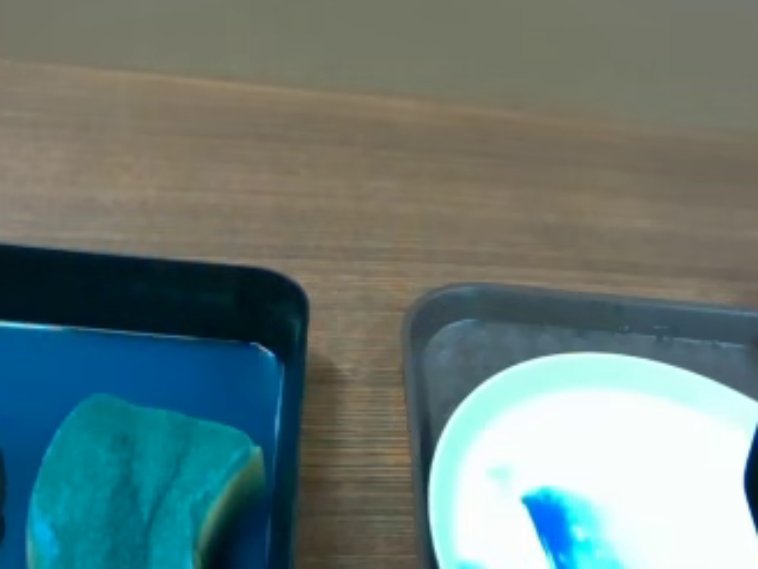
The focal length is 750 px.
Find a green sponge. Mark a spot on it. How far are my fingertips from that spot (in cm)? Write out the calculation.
Where the fingertips would meet: at (369, 448), depth ≈ 9.5 cm
Green sponge: at (151, 477), depth ≈ 24.8 cm
Forward = object depth - fingertip depth = 24.8 - 9.5 = 15.3 cm
Right of the fingertips ≈ -7.4 cm
Down from the fingertips ≈ 6.4 cm
Distance = √(forward² + right² + down²) = √(15.3² + (-7.4)² + 6.4²) = 18.2 cm
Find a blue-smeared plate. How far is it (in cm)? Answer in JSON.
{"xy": [588, 503], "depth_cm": 29.6}
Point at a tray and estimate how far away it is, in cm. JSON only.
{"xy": [479, 327], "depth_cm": 38.6}
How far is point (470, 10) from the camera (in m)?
0.584
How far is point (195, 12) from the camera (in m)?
0.568
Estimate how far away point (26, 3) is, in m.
0.554
